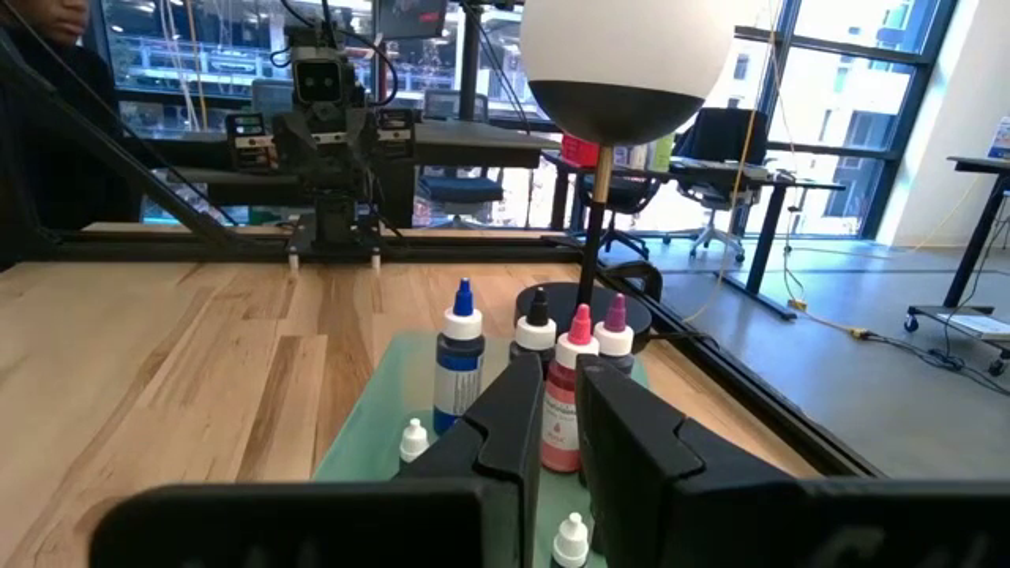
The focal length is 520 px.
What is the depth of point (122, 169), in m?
0.61
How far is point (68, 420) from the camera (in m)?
0.36
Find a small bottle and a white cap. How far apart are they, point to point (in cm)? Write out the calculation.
Small bottle: at (534, 325), depth ≈ 35.0 cm
White cap: at (573, 534), depth ≈ 25.6 cm
Offset in the image plane ≈ 9.9 cm
Depth offset = 35.0 - 25.6 = 9.4 cm
Straight-line distance = sqrt(offset in the image plane^2 + depth offset^2) = sqrt(9.9^2 + 9.4^2) = 13.7 cm
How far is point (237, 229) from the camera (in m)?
0.76
